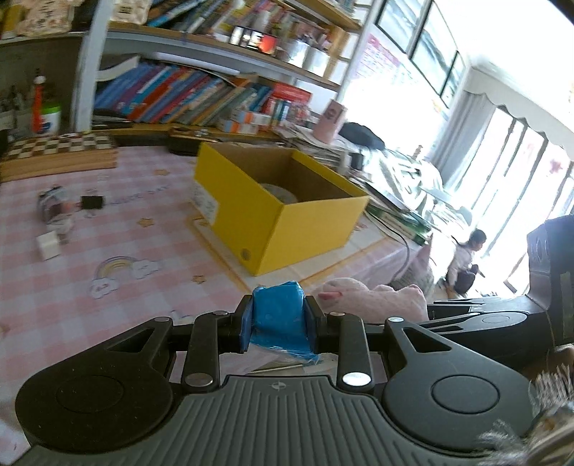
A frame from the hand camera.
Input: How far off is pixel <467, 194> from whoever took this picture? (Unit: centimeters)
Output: 323.9 centimeters from the camera.
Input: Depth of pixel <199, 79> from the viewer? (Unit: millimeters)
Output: Its depth is about 700 millimeters.
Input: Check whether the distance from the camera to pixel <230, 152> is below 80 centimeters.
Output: yes
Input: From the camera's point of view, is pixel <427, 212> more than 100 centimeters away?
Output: yes
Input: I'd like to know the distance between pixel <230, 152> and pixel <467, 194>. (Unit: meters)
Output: The distance is about 4.073 meters.
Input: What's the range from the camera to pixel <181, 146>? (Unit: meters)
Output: It's about 0.638 meters away.
